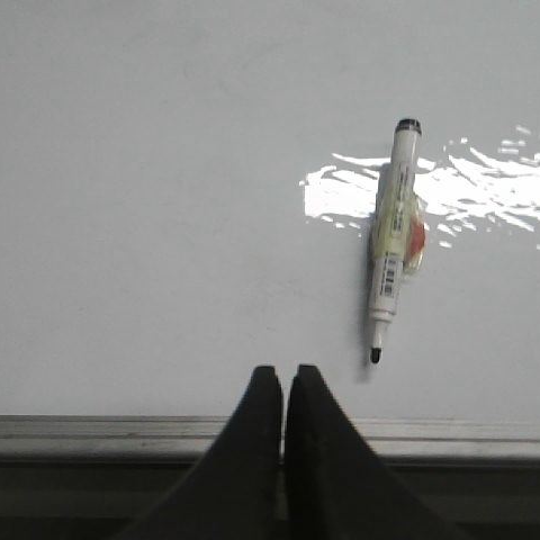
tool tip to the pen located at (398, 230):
20 cm
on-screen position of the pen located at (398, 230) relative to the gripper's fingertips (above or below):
above
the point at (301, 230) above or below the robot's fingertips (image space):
above
